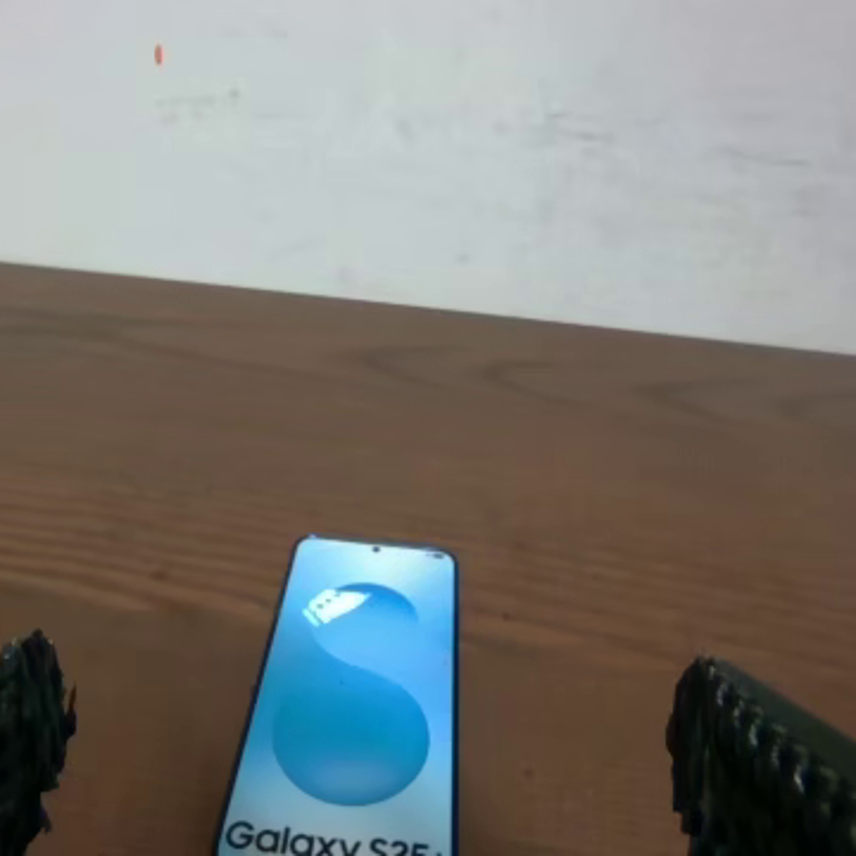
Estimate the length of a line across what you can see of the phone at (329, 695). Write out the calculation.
Actual size ≈ 7.4 cm
Opposite edges: (254, 695), (454, 697)
Apparent size = √((454 − 254)² + (697 − 695)²) = 200 px
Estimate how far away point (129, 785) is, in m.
0.256
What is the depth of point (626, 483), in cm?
43.1
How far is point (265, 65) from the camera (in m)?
0.534
